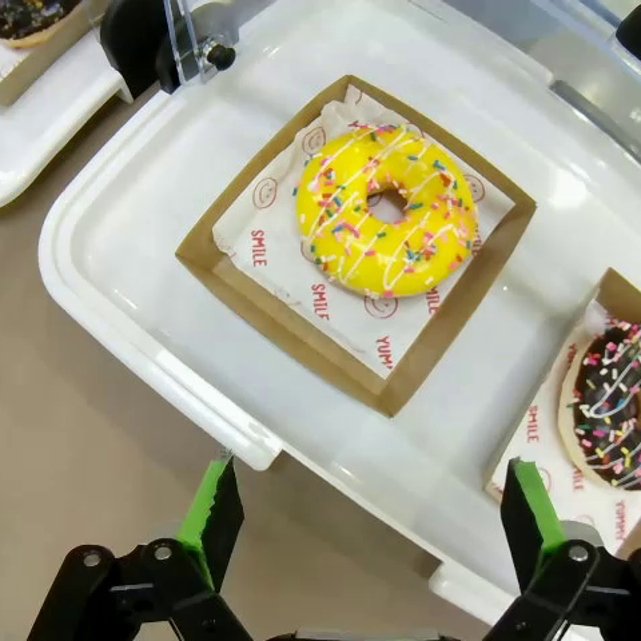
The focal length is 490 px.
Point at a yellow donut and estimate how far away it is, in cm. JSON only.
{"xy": [374, 257], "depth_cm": 22.6}
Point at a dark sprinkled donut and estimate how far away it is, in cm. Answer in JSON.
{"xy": [15, 19], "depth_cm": 23.9}
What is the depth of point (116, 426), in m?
0.238
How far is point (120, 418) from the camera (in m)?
0.239
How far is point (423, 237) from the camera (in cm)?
22.9
